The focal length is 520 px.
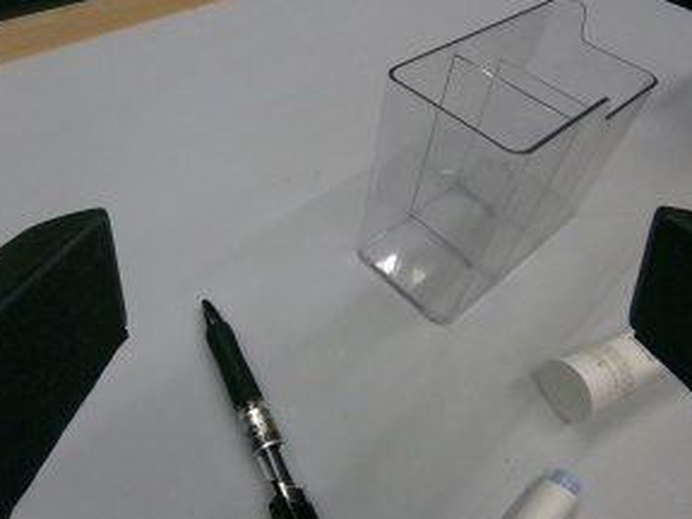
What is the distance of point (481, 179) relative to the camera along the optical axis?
0.598ft

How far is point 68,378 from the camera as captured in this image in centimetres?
7.2

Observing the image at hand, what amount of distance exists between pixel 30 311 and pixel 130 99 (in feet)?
1.043

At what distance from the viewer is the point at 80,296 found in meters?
0.074

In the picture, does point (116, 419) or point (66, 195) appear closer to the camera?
point (116, 419)

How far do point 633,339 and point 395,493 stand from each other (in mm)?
119

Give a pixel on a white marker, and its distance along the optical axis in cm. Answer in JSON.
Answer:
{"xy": [537, 503], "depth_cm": 18.6}

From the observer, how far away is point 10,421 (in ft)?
0.201

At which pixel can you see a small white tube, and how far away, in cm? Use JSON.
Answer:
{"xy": [601, 376], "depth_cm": 20.6}

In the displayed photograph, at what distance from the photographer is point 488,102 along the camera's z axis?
226 millimetres

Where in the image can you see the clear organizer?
[503, 157]

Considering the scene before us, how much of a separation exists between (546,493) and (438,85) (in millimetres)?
161

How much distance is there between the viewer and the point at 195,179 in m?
0.297

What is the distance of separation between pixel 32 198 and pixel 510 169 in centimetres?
24.6

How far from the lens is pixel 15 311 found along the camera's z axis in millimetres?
61

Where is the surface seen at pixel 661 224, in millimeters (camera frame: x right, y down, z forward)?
(49, -5, 82)

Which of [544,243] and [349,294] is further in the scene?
[544,243]

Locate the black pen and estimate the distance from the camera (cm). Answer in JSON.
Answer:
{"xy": [255, 424], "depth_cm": 19.7}

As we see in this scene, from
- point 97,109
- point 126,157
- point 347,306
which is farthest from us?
point 97,109

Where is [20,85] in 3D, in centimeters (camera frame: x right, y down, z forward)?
(-21.8, -11.6, 33.8)

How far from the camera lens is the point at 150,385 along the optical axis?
21.3 centimetres
